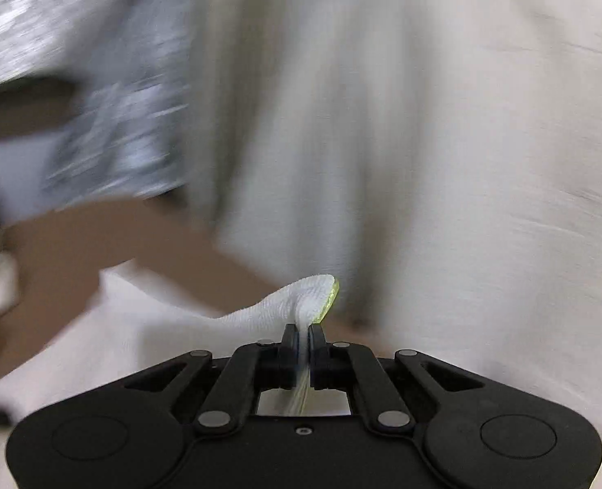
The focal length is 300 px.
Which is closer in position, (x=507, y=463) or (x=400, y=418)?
(x=507, y=463)

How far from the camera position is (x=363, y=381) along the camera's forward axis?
0.239ft

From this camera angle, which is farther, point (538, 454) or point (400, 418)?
point (400, 418)

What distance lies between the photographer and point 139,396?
0.192 feet

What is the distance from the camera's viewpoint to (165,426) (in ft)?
0.16

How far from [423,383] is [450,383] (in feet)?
0.04

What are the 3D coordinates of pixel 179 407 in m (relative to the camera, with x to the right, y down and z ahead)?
(-0.030, 0.038, 0.061)

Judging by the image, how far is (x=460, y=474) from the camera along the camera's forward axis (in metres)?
0.04

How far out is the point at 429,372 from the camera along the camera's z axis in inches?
3.15

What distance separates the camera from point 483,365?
328 mm

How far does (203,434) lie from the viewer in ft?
0.17

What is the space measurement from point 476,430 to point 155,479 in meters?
0.06

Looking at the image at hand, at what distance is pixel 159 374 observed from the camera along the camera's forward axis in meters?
0.08

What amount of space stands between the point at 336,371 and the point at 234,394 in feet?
0.13

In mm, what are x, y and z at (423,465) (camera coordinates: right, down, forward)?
(22, 39, 40)

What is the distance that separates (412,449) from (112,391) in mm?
70

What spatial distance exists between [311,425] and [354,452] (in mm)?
12

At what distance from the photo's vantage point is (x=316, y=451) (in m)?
0.05

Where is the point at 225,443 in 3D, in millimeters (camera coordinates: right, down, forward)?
(-15, 38, 48)
